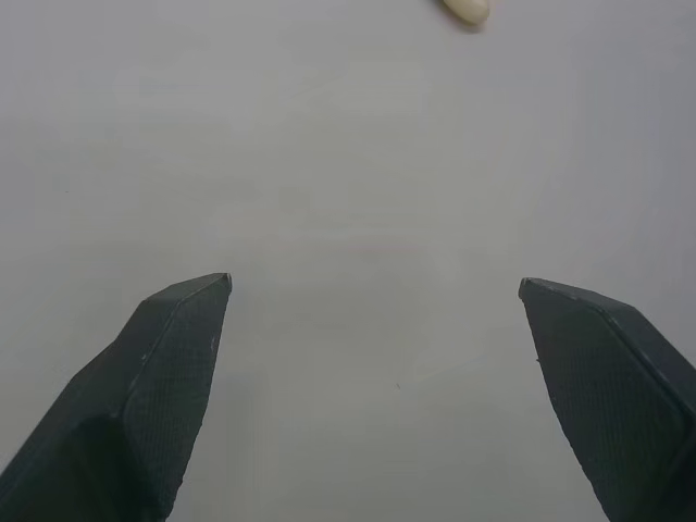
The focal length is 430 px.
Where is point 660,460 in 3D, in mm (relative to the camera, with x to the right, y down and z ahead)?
(43, 28, 58)

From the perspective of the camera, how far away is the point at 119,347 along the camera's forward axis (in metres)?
0.06

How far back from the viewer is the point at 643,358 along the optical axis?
2.51 inches

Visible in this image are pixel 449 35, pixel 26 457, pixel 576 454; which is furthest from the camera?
pixel 449 35

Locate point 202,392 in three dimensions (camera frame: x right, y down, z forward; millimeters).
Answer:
(-27, 24, 80)

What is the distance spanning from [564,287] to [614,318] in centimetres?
1.9

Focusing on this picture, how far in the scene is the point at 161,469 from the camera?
0.211 feet

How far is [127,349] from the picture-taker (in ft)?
0.21

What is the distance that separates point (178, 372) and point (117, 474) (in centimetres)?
1.7

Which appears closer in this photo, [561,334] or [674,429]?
[674,429]

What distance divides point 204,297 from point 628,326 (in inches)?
2.97

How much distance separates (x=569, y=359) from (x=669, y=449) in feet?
0.08

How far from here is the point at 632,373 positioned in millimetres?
64

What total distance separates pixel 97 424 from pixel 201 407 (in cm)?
2.4

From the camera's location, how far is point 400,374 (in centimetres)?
9.7

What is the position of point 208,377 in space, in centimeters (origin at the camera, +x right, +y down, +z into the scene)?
(-2.7, 2.2, 8.2)

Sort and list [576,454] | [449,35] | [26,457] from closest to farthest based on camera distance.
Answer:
[26,457] < [576,454] < [449,35]

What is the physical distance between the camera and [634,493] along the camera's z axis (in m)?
0.06

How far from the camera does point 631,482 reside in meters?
0.06

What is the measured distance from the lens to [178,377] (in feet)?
0.23

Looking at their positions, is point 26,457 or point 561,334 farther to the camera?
point 561,334

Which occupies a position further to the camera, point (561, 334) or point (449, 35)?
point (449, 35)
